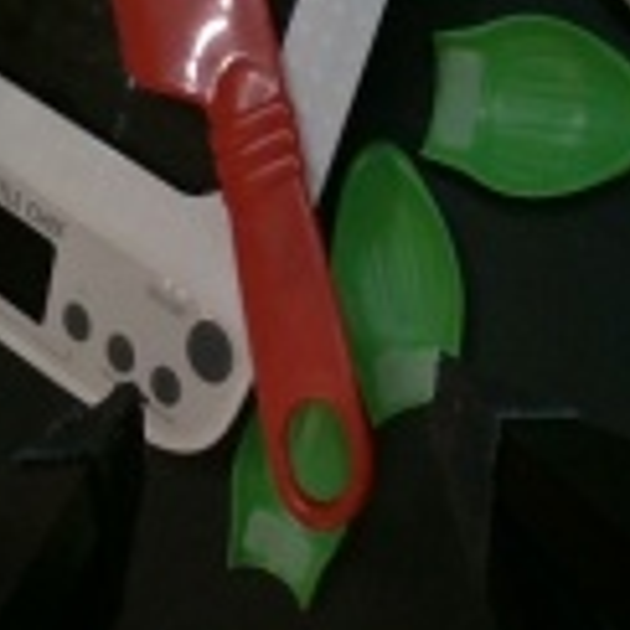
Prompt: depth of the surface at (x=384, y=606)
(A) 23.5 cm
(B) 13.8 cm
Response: A

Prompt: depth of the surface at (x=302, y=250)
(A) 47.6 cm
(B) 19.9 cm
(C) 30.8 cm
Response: B

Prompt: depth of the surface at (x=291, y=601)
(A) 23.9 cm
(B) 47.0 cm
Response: A

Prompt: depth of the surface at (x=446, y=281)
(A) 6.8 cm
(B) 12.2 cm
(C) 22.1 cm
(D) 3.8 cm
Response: C

